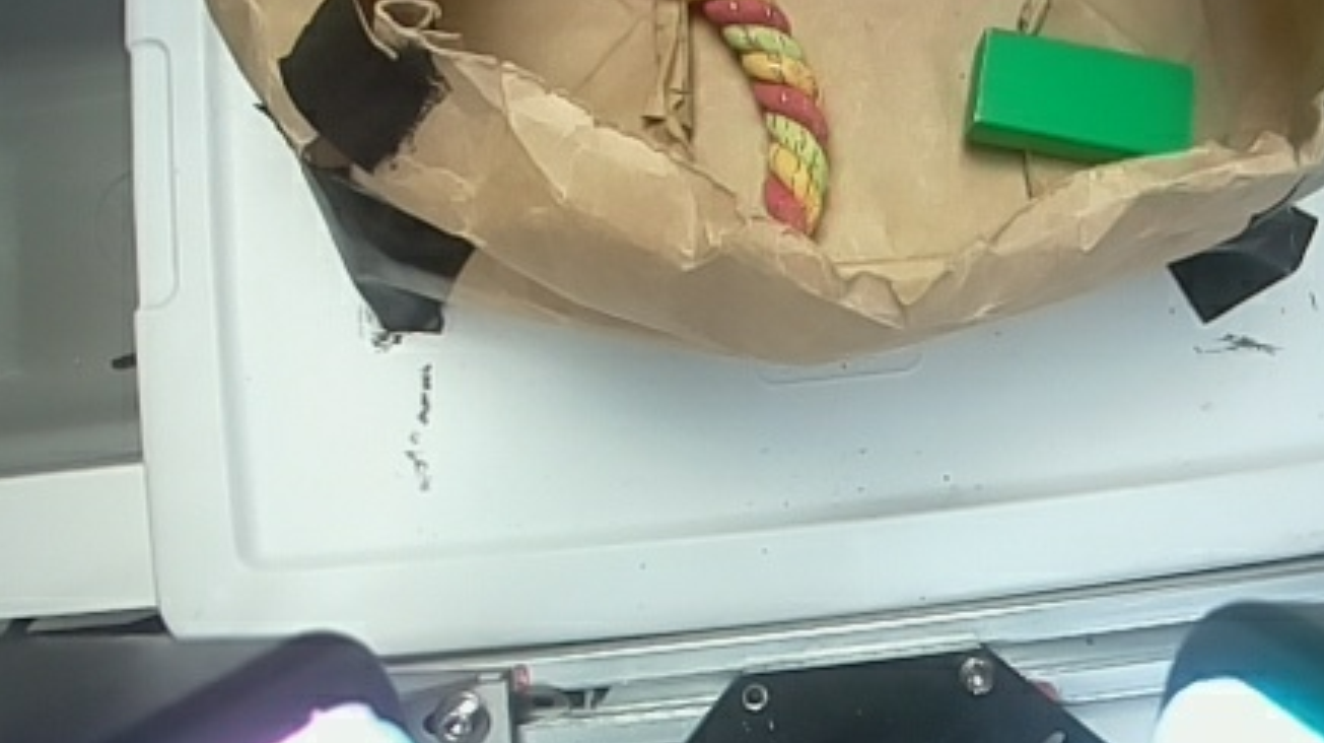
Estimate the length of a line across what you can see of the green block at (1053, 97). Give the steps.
Real span ~ 6.4 cm
Edges: (972, 84), (1194, 121)
Span in pixels = sqrt((1194 - 972)**2 + (121 - 84)**2) = 225 px
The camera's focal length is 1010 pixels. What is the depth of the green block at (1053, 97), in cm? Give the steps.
Distance from the camera = focal length * real span / span in pixels = 1010 * 6.4 / 225 = 28.7 cm
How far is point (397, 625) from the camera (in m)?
0.29
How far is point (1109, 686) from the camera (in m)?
0.28
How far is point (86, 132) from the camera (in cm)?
30.7
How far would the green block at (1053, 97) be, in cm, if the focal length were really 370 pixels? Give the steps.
Distance from the camera = focal length * real span / span in pixels = 370 * 6.4 / 225 = 10.5 cm
